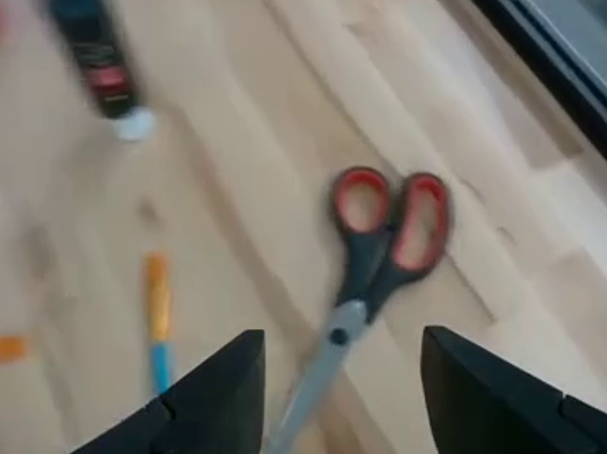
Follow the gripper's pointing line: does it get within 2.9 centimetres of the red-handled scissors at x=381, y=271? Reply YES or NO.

NO

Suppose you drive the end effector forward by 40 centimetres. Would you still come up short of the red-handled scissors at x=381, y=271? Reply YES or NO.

NO

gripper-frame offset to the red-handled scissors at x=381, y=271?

3.3 centimetres to the right, 5.4 centimetres down, 18.8 centimetres forward

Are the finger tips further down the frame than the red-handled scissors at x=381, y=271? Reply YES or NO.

YES

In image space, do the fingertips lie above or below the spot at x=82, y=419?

above

